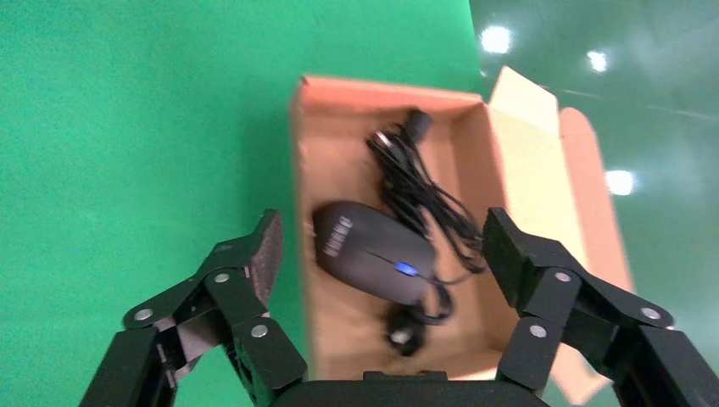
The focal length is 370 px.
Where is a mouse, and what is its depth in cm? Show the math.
Pixel: (373, 253)
Endpoints: (354, 286), (385, 215)
Size in the image = √((385 - 354)² + (286 - 215)²) = 77 px
Physical size ≈ 6.2 cm
Depth = focal length · physical size / size in the image = 370 · 6.2 / 77 = 29.8 cm
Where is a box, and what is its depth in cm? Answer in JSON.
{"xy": [510, 152], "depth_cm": 42.0}
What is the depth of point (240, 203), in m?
0.288
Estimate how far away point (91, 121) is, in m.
0.260
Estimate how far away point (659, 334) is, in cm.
8.6
